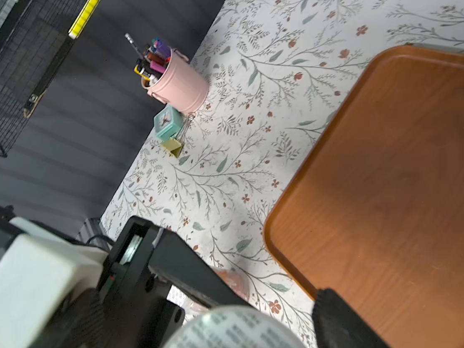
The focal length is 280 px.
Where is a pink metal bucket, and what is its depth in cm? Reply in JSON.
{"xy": [180, 88], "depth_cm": 57.9}
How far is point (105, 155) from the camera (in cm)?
73.6
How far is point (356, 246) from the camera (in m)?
0.32
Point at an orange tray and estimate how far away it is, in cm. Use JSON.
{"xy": [459, 159], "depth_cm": 28.3}
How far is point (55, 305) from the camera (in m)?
0.08
